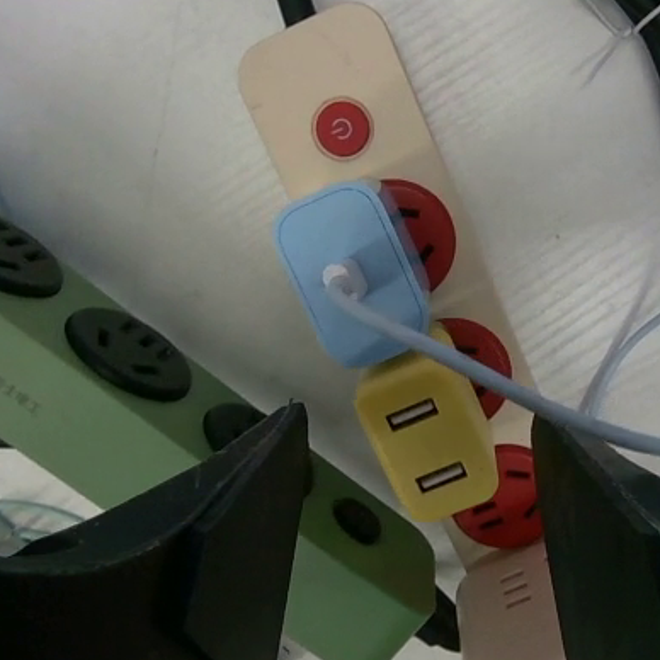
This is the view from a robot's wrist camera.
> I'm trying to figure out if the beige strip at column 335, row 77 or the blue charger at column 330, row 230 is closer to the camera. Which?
blue charger
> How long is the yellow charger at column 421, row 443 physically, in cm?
4.1
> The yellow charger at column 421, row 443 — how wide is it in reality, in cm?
2.8
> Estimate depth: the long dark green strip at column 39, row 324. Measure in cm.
16.7
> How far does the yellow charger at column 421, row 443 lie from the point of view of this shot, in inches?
6.5
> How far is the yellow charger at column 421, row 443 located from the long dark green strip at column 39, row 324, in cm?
10.0
